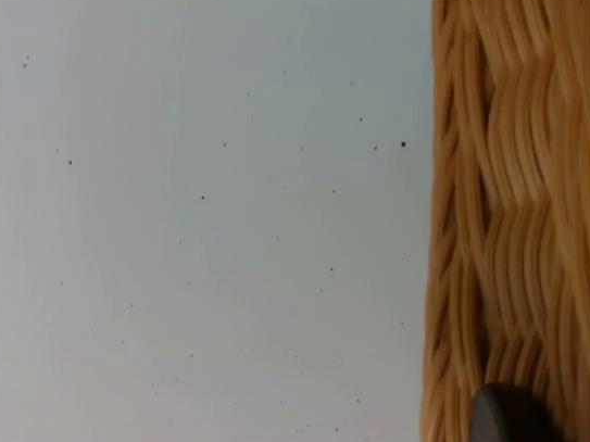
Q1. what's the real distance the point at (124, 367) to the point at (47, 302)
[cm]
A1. 3.7

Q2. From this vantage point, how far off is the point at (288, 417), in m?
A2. 0.261

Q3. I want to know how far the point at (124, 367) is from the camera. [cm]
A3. 24.9

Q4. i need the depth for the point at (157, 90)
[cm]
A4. 26.4

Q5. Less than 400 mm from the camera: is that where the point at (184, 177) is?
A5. yes

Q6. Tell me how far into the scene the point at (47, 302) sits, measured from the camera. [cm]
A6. 24.6

